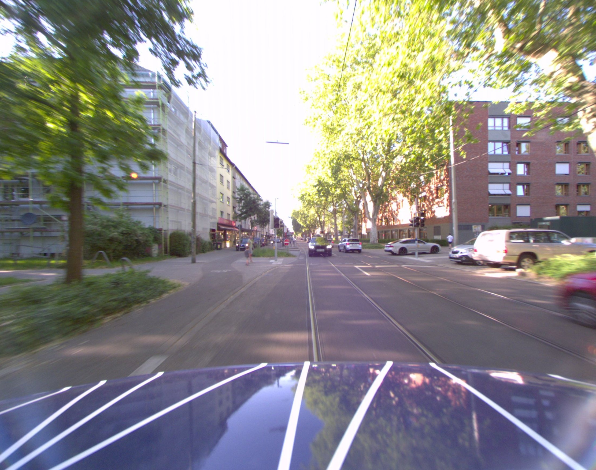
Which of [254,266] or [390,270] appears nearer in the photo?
[390,270]

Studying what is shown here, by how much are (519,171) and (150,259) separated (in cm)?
4715

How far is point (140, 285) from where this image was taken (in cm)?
720

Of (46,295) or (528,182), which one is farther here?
(528,182)

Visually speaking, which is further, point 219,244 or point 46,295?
point 219,244

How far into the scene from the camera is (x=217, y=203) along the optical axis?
32.2m

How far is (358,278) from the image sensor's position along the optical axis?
9.58m

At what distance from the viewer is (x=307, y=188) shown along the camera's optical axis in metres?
59.2

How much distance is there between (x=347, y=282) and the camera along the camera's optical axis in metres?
8.98

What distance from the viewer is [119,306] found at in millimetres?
5656

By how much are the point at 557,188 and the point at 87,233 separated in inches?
2120

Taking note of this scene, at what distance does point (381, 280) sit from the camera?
9.05m

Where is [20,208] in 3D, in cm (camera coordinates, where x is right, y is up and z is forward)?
(-2151, 199, 1988)

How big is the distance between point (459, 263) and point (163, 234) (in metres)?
20.8

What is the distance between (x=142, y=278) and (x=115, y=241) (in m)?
8.30

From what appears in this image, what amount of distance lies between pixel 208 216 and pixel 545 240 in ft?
93.6

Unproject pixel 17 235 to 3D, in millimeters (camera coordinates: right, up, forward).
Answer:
(-21962, -72, 20076)

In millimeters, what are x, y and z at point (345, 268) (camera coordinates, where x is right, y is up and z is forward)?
(2515, -1777, 12841)

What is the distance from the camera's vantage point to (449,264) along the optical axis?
13874mm

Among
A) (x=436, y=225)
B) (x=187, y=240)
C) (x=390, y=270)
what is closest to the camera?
(x=390, y=270)

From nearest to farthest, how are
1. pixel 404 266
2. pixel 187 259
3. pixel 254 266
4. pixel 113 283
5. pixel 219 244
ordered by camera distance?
1. pixel 113 283
2. pixel 404 266
3. pixel 254 266
4. pixel 187 259
5. pixel 219 244

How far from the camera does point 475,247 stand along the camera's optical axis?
454 inches

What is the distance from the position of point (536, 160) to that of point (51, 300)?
50116 millimetres
